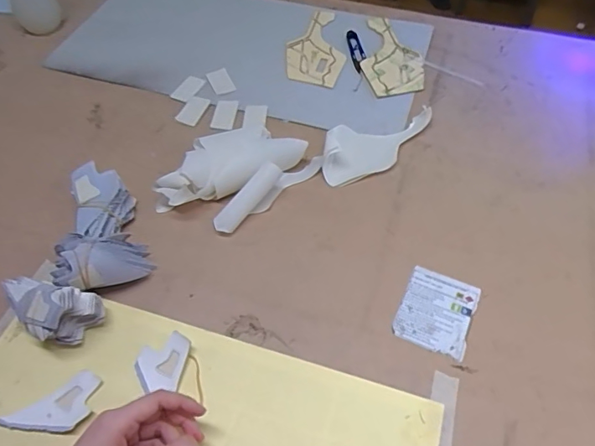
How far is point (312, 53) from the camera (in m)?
0.797
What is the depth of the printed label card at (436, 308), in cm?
51.8
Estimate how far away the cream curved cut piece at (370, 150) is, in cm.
64.6
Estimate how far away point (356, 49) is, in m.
0.786
